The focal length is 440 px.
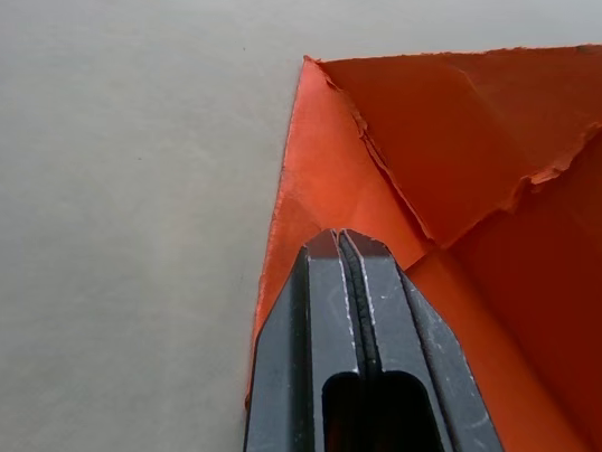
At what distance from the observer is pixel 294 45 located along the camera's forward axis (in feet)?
0.531

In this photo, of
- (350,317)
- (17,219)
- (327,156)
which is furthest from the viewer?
(327,156)

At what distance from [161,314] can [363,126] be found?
0.255ft

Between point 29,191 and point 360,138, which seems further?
point 360,138

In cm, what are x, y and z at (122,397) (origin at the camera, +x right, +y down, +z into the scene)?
(-3.3, 3.2, 8.2)

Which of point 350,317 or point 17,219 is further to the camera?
point 17,219

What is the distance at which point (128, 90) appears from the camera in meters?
0.120

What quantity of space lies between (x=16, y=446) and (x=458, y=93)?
0.120m

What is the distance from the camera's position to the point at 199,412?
8.5 centimetres

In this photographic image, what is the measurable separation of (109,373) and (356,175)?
7.8 cm

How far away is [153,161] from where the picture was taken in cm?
11.1

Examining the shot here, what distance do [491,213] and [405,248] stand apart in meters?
0.023

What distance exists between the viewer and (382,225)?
11.6 centimetres

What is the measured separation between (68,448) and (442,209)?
99 millimetres

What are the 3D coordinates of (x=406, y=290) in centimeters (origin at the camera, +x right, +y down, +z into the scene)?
(1.7, 1.0, 7.1)

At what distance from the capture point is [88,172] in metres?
0.103

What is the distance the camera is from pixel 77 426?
0.078 metres

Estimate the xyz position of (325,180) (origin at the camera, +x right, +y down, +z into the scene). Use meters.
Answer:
(0.006, -0.012, 0.116)

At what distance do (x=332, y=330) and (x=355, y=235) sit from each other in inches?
1.15

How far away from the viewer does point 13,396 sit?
77 mm

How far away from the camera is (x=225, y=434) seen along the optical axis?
8.5 centimetres

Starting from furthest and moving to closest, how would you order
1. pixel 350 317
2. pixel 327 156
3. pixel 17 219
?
pixel 327 156
pixel 17 219
pixel 350 317

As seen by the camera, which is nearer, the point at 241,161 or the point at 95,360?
the point at 95,360
